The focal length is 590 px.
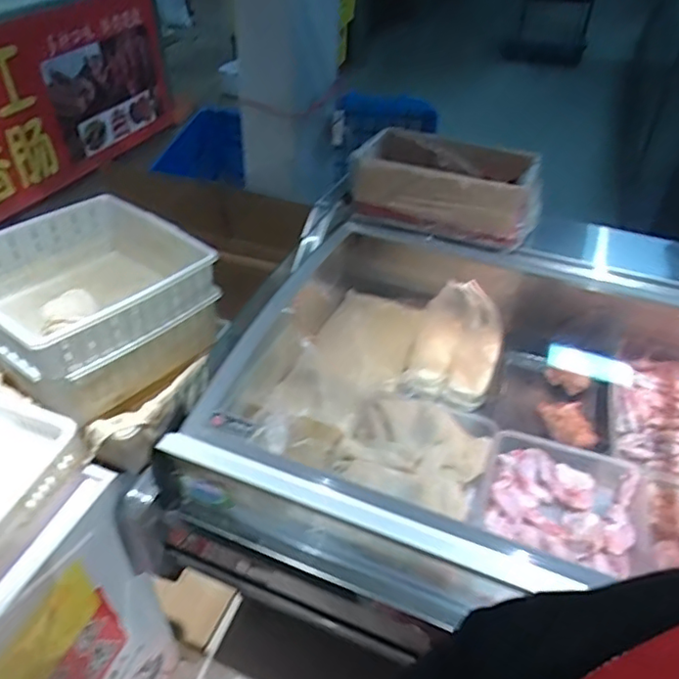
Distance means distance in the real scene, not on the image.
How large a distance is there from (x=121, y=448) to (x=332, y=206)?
0.746 metres

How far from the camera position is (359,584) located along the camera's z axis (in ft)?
2.944

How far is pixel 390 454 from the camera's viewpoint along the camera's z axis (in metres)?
1.106

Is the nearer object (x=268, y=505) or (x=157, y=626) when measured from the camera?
(x=268, y=505)

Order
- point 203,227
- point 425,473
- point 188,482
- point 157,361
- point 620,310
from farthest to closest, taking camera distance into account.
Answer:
point 203,227, point 157,361, point 620,310, point 425,473, point 188,482

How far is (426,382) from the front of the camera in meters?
1.329

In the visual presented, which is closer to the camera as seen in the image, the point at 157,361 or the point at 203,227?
the point at 157,361

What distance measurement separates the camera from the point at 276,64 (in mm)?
1482

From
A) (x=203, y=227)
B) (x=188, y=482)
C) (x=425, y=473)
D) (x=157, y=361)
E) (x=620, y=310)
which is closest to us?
(x=188, y=482)

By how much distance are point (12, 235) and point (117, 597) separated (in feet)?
3.018

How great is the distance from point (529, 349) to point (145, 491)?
3.195ft

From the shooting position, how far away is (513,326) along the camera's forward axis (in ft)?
4.676

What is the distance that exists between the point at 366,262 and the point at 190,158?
0.904 metres

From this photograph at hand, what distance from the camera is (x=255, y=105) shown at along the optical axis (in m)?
1.561

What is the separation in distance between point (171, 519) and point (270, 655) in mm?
611

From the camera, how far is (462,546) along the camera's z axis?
795 mm

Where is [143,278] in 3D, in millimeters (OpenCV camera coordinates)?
(-515, -161, 1554)

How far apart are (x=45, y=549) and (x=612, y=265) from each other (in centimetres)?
116.6

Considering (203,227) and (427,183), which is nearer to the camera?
(427,183)

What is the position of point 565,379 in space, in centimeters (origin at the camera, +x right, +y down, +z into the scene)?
(50.5, 8.9, 132.6)

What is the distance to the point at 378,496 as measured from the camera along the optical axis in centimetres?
85.3

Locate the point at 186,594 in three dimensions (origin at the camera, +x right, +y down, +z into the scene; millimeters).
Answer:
(-374, 622, 1445)

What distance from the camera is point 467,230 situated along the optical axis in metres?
1.262
